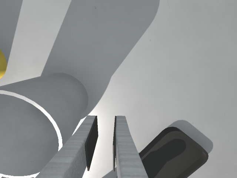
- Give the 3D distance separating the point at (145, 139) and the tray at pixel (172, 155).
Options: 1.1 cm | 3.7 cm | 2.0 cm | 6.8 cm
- 6.8 cm
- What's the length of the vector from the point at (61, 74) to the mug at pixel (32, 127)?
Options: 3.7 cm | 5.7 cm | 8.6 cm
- 8.6 cm
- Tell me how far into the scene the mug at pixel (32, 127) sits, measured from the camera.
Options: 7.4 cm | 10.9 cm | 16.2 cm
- 16.2 cm
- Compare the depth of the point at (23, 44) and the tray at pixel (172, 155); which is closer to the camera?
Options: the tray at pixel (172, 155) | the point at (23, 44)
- the point at (23, 44)
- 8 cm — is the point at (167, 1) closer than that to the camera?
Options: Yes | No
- No
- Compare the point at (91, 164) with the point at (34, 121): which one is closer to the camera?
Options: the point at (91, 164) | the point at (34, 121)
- the point at (34, 121)
